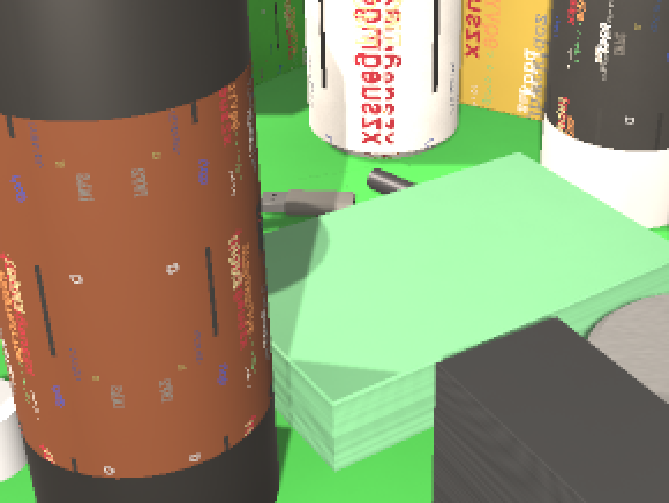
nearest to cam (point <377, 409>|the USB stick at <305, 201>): Point <377, 409>.
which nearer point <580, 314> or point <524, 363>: Point <524, 363>.
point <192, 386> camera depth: 0.33 meters.
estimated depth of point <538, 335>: 0.36 meters.
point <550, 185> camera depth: 0.50 meters.
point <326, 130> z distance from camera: 0.59 meters.
